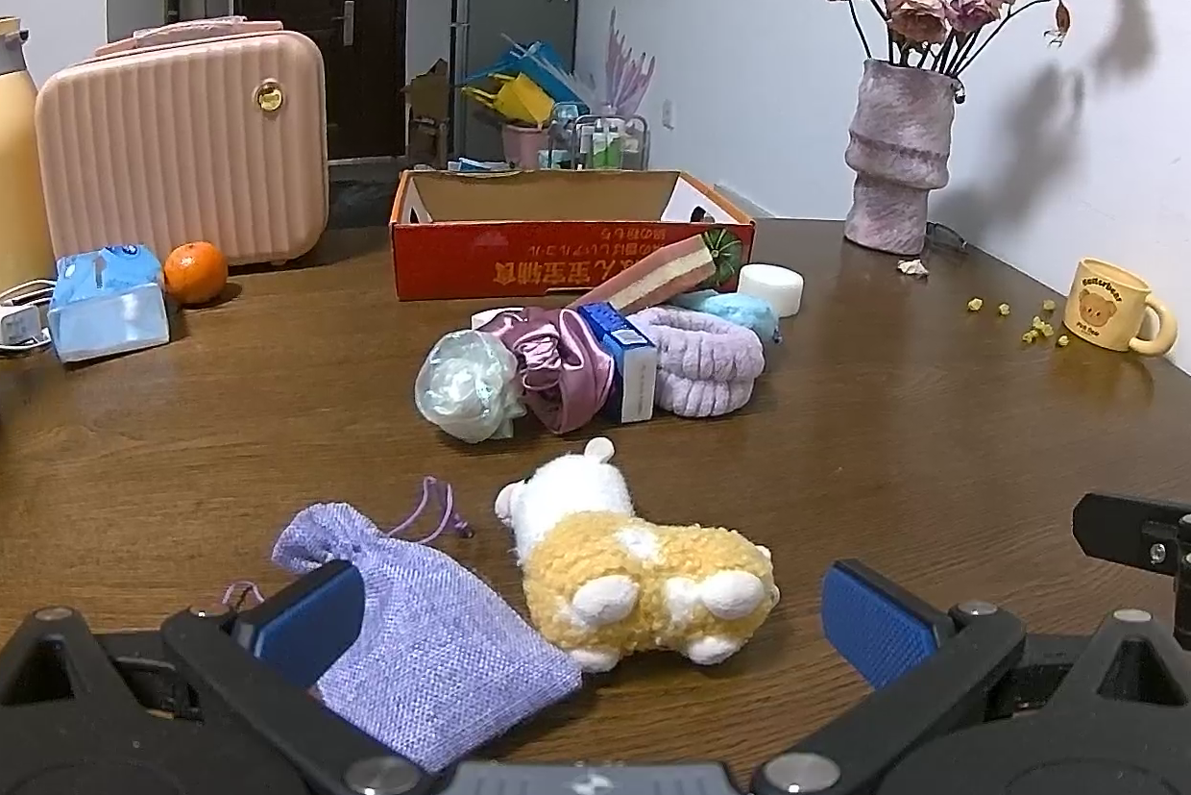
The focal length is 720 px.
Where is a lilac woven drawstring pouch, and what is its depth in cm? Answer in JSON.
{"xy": [441, 670], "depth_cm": 24.0}
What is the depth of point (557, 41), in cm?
299.0
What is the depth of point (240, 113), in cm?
57.9
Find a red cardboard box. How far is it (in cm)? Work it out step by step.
Position in the image: (467, 236)
Edges: (391, 236), (753, 225)
Span in pixels = √((753 - 391)² + (236 - 225)²) = 362 px
True span ≈ 32.2 cm
Depth = focal length × true span / span in pixels = 720 × 32.2 / 362 = 64.0 cm
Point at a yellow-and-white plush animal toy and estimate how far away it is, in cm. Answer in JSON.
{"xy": [617, 583], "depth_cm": 25.9}
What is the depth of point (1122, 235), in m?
0.685
